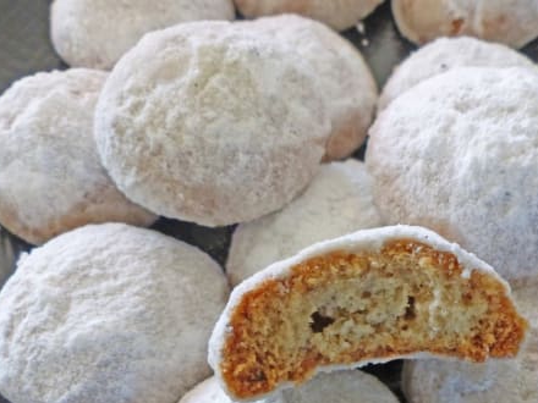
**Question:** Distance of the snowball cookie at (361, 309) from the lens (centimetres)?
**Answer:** ~17 centimeters.

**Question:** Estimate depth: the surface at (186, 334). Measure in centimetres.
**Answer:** ~20 centimeters.

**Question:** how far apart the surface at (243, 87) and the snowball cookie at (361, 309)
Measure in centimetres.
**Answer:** ~5 centimeters.

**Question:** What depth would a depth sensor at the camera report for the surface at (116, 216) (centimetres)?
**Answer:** ~22 centimeters.

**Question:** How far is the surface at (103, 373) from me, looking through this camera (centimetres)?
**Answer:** ~19 centimeters.

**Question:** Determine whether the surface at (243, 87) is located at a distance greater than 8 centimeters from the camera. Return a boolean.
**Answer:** True

